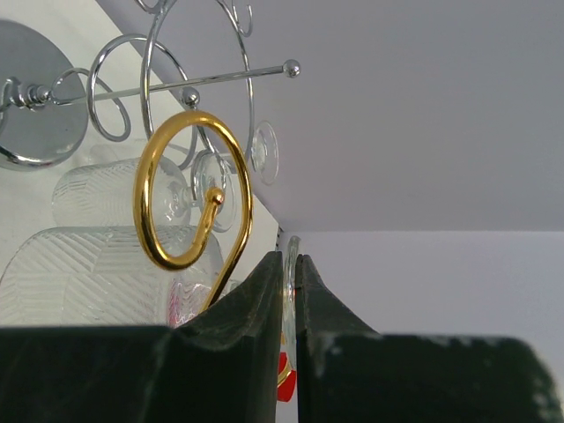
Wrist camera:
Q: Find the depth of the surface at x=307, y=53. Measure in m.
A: In this image, the depth of the surface at x=307, y=53 is roughly 0.543 m.
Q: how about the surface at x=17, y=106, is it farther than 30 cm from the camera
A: Yes.
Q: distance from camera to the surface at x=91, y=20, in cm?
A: The surface at x=91, y=20 lies at roughly 49.8 cm from the camera.
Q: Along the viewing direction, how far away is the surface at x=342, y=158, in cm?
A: The camera sees the surface at x=342, y=158 at a depth of 77.3 cm.
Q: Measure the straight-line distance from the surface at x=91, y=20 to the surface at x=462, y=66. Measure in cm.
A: The Euclidean distance from the surface at x=91, y=20 to the surface at x=462, y=66 measures 49.5 cm.
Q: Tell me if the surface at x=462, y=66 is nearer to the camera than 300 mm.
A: No.
